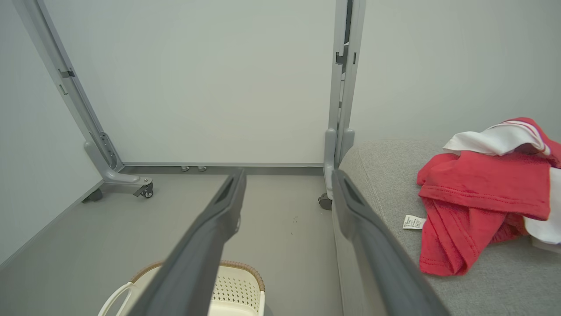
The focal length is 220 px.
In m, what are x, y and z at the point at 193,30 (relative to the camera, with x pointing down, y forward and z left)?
(-0.409, 0.687, 0.281)

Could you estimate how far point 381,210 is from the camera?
34.5 centimetres

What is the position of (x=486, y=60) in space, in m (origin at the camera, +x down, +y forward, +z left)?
(-0.304, 0.651, -0.654)

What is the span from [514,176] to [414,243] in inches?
5.35

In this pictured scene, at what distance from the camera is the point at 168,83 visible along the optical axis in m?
0.785

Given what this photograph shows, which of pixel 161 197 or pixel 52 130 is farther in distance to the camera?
pixel 161 197

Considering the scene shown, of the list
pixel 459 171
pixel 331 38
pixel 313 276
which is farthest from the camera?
pixel 331 38

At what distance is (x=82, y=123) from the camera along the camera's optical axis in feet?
2.597

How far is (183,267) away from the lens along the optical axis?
0.198ft

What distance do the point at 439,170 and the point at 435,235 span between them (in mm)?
86

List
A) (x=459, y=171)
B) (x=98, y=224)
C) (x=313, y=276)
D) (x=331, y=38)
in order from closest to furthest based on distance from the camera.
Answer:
(x=459, y=171) < (x=313, y=276) < (x=331, y=38) < (x=98, y=224)

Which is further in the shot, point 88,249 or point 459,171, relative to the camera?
point 88,249

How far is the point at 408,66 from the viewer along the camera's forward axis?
0.684m

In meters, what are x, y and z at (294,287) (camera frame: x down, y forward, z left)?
(0.346, 0.568, -0.039)

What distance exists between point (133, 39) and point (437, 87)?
1.042 meters

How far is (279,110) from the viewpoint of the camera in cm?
80.6

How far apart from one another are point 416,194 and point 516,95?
735 millimetres

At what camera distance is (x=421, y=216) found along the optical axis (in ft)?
1.006

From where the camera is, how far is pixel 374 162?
17.58 inches

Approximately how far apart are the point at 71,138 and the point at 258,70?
0.721 metres

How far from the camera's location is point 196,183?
968 millimetres

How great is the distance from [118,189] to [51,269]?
37.1 centimetres

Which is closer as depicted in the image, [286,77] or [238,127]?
[286,77]
